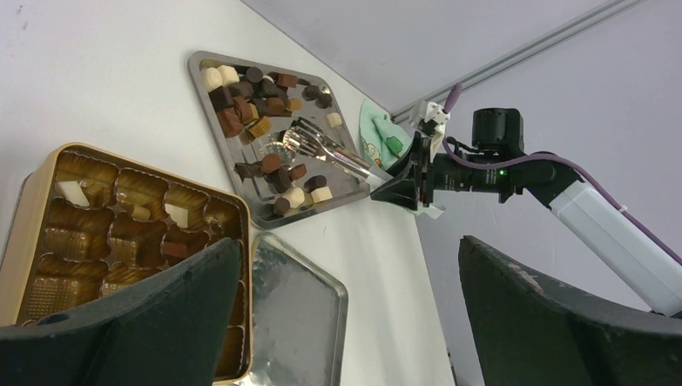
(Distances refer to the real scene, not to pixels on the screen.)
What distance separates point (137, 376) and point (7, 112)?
1.127 ft

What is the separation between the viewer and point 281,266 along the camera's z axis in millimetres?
495

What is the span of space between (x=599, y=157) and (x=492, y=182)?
437mm

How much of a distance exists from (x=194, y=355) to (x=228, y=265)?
3.5 cm

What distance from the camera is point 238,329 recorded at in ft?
1.17

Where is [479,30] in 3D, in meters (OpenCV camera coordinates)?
(0.314, -0.370, 0.844)

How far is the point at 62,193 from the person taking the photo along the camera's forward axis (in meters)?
0.29

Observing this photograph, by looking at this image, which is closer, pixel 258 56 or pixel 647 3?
pixel 258 56

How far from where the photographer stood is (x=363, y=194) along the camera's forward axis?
2.408 ft

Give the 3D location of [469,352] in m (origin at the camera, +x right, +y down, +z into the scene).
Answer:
(0.296, 0.368, 0.854)

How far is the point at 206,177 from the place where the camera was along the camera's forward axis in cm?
45.2

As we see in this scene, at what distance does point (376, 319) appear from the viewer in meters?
0.63

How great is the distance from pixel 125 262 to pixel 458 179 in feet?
1.38

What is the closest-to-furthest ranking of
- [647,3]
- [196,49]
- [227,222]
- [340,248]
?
[227,222] → [196,49] → [340,248] → [647,3]

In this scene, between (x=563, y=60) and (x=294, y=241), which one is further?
(x=563, y=60)

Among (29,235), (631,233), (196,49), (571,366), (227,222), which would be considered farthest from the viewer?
(196,49)

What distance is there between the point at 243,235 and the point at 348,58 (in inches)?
23.02

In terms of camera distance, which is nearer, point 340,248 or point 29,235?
point 29,235

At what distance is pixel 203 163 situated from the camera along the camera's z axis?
0.46m

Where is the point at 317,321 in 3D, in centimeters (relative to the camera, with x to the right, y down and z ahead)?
(-3.2, 17.5, 51.3)

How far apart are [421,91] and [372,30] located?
0.916 feet

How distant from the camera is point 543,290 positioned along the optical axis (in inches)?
3.45

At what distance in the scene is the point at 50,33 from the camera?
0.36 m
